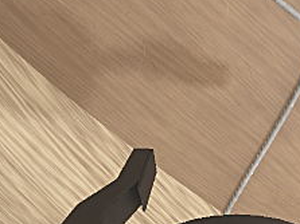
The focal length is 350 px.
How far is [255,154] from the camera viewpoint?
0.240m

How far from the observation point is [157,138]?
245 millimetres

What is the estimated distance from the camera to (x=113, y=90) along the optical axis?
23.2 centimetres

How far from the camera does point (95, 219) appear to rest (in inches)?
4.85

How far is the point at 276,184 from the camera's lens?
250 mm

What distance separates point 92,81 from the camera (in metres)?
0.231

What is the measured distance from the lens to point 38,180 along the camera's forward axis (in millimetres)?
283

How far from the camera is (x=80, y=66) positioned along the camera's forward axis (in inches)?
8.96
